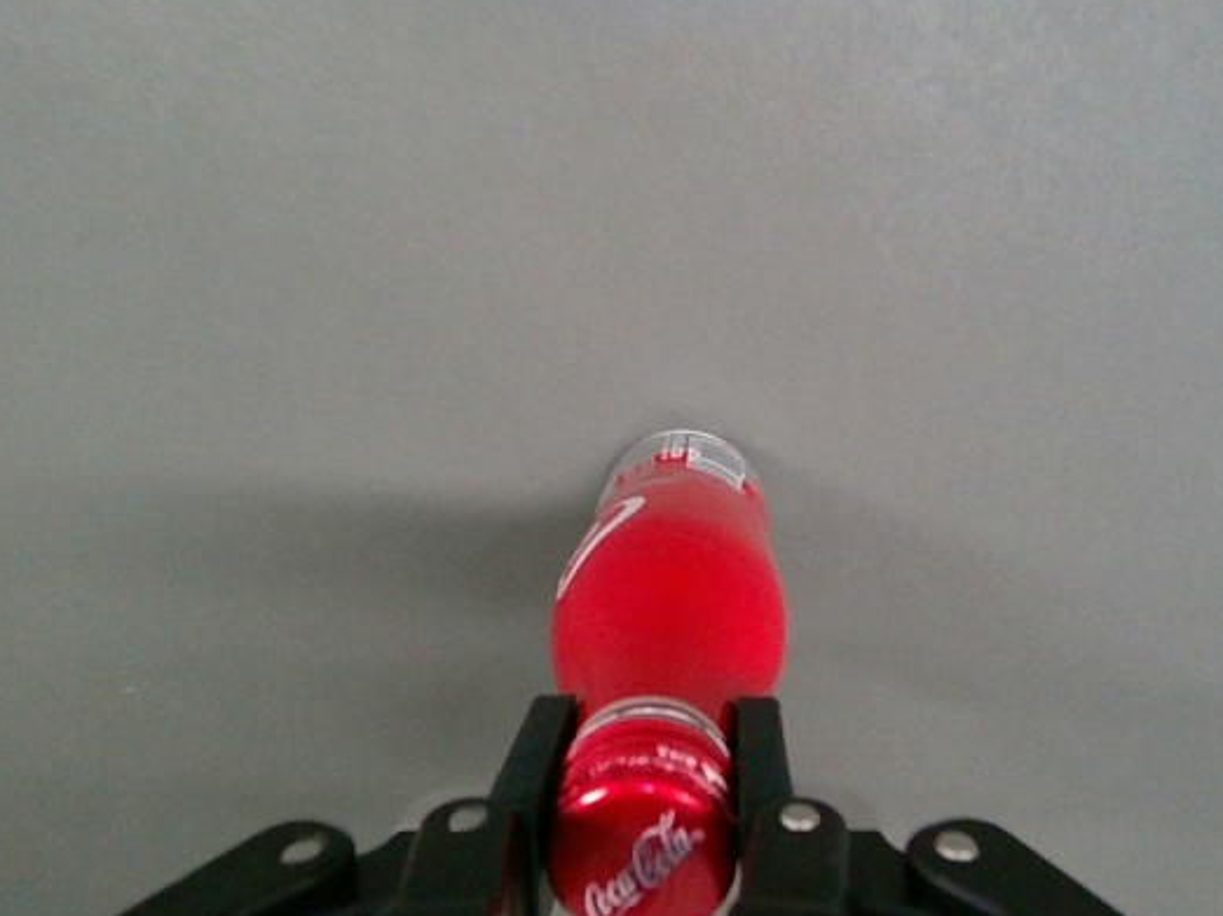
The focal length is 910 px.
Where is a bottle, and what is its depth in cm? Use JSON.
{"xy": [671, 631], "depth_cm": 15.1}
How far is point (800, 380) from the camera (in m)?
0.30
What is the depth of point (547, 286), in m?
0.29
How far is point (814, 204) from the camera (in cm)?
29.0
